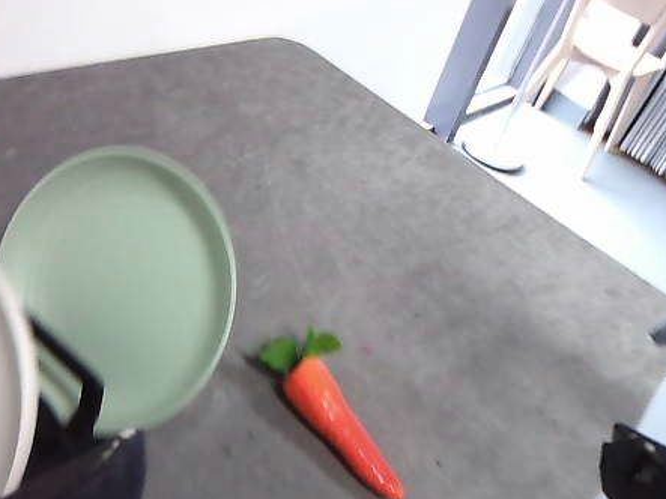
Operator: Would the green plate at column 121, row 287 be cut away before the middle if you cropped the photo bit by bit from its left side?
Robot: yes
Operator: Moving the green plate at column 121, row 287 away from the photo's centre by pushing: which side is the pusher on, left or right?
Robot: right
